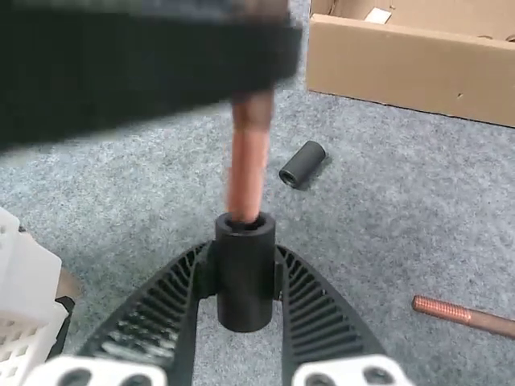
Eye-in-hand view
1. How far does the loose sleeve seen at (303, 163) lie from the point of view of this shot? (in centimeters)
25.5 centimeters
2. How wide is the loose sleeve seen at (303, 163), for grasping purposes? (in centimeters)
1.9 centimeters
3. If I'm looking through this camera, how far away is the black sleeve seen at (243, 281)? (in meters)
0.110 meters
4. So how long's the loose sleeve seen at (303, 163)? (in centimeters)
3.8 centimeters
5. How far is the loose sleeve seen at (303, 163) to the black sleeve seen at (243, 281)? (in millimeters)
156 millimeters
